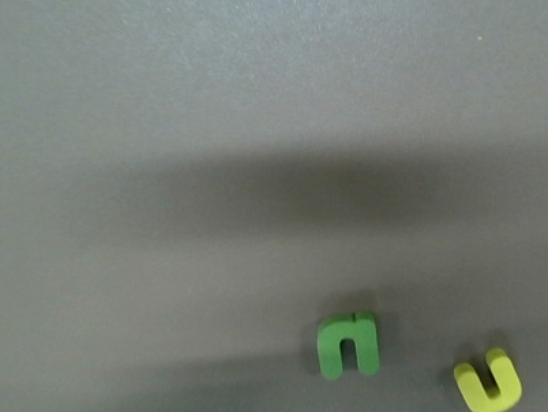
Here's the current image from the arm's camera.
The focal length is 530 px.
the surface at (132, 186) z-depth: 195 millimetres.
distant one of the surface at (75, 390), the surface at (524, 134): The surface at (75, 390).
Euclidean distance the surface at (383, 250) to the surface at (132, 186): 93 millimetres.
the surface at (356, 120) distance to camera: 184 millimetres.
estimated depth of the surface at (383, 250): 194 millimetres.
the surface at (521, 44) depth (from camera): 174 millimetres.
